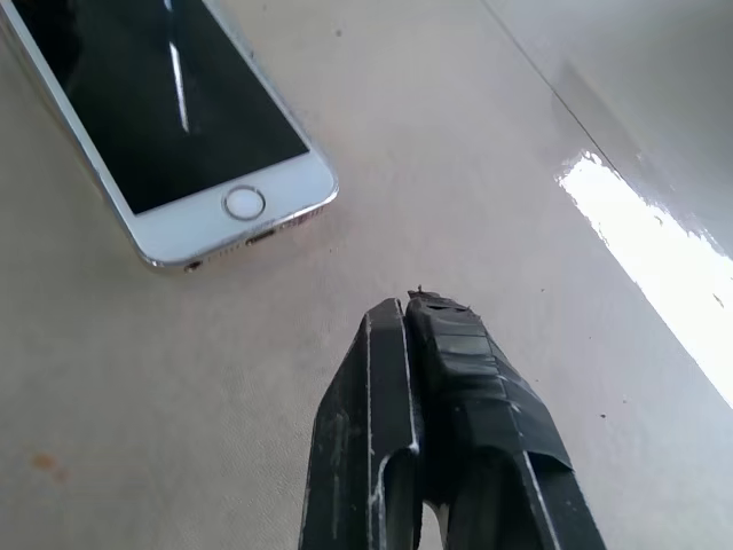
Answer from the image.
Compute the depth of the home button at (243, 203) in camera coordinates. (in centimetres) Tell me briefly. The camera sees the home button at (243, 203) at a depth of 12.4 centimetres.
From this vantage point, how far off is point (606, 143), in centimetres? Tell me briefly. Seen from the camera, point (606, 143) lies at a depth of 19.9 centimetres.
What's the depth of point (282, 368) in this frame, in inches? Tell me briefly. In this image, the depth of point (282, 368) is roughly 4.8 inches.
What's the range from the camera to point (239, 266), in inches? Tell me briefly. The distance between the lens and point (239, 266) is 5.1 inches.
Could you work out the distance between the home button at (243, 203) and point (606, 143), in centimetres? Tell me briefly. Measured point to point, the home button at (243, 203) and point (606, 143) are 16.5 centimetres apart.
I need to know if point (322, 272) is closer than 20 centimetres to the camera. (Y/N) Y.
